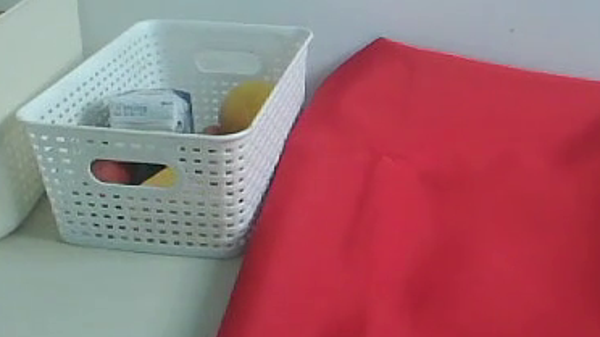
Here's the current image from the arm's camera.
To fit around the white basket at <202, 218>, the fingers should spread seventeen centimetres.
Between the white basket at <202, 218> and the yellow lemon at <241, 105>, the one more in the foreground is the white basket.
The red cloth at <495, 226> and the white basket at <202, 218> sit about nineteen centimetres from each other.
